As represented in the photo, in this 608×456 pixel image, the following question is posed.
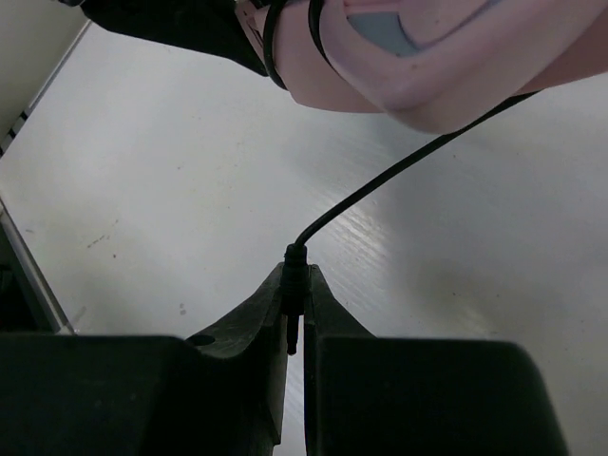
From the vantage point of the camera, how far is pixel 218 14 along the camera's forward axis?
0.111 m

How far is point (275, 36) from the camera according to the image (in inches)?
3.91

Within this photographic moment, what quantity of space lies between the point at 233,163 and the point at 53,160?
25.9 cm

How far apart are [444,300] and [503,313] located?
27 mm

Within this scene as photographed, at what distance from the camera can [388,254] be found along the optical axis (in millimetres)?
201

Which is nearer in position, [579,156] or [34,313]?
[579,156]

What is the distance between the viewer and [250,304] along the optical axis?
99 mm

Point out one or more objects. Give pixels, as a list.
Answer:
- black cable (396, 168)

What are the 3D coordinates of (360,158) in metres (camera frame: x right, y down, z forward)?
(0.029, -0.041, 0.228)

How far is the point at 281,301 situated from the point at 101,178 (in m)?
0.319

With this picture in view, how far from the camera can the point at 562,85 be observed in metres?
0.186

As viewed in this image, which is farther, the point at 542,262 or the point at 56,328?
the point at 56,328

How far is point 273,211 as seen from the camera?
0.246 m

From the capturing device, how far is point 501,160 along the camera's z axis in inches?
7.45

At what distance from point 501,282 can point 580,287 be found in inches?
1.22

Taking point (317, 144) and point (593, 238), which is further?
point (317, 144)

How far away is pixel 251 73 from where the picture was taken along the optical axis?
29.7cm

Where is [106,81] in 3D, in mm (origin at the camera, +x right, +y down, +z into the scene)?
(-223, -156, 401)
